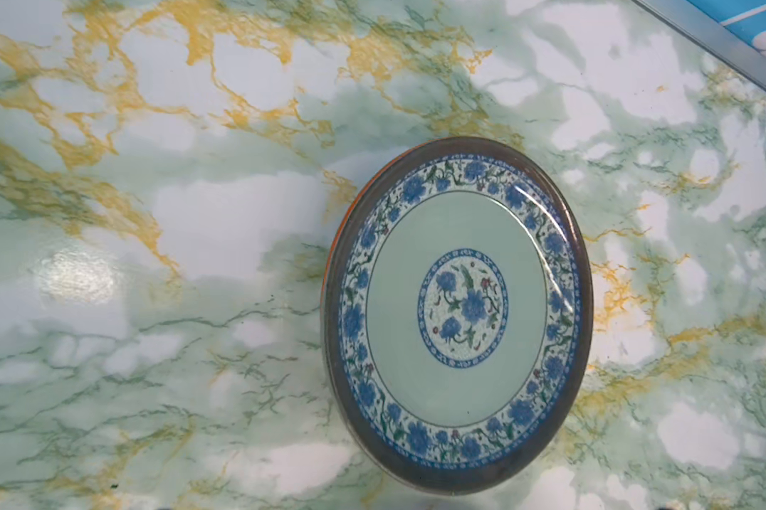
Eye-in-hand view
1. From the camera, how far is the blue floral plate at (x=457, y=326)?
Around 232 millimetres
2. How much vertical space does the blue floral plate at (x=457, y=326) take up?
Around 44 millimetres
